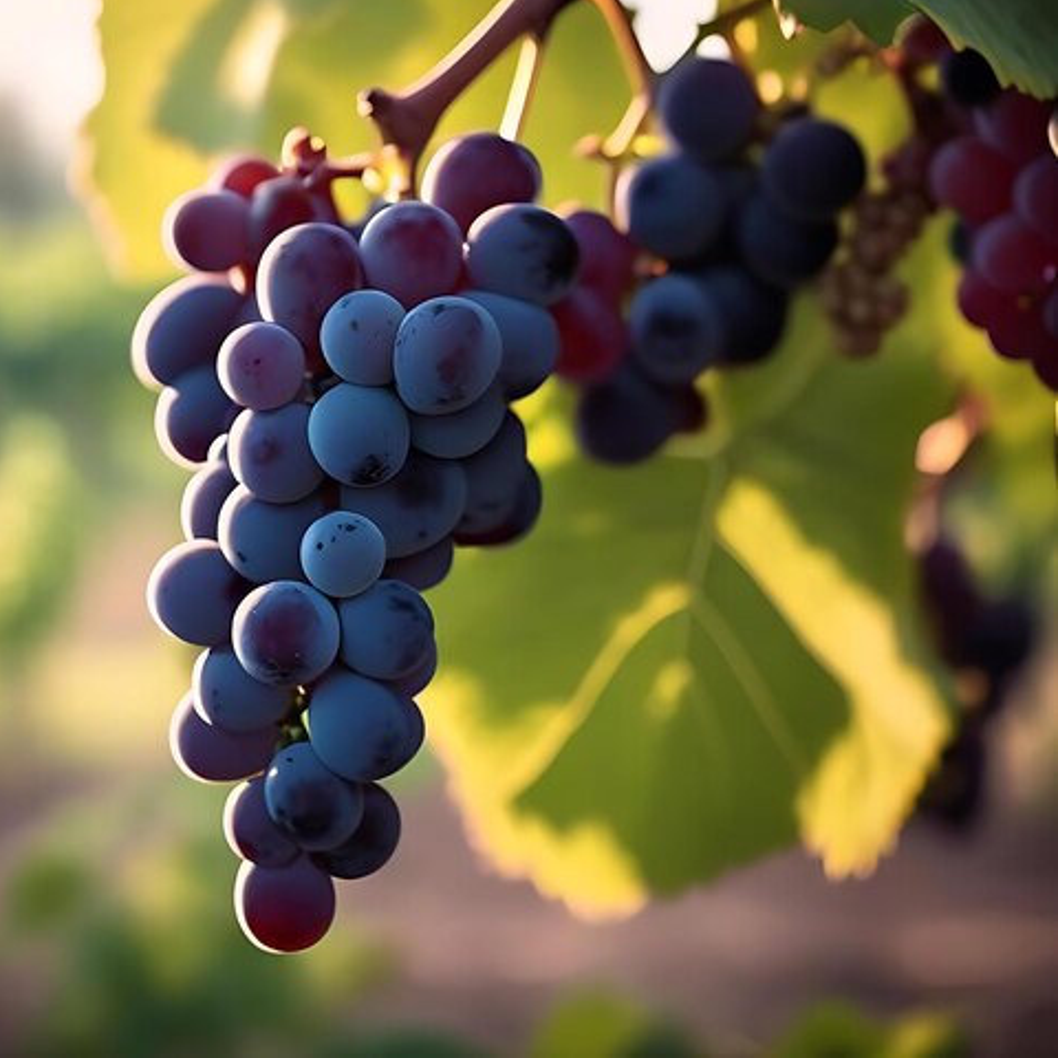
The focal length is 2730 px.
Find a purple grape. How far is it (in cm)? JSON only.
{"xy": [217, 748], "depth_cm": 38.5}
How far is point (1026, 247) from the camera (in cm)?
44.7
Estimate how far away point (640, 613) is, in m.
0.568
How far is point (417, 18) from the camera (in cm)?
61.4
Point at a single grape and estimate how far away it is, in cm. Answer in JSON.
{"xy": [307, 278], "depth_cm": 38.8}
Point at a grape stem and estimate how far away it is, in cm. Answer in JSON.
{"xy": [514, 7], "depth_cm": 42.9}
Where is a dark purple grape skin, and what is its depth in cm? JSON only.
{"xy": [479, 175], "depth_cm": 41.0}
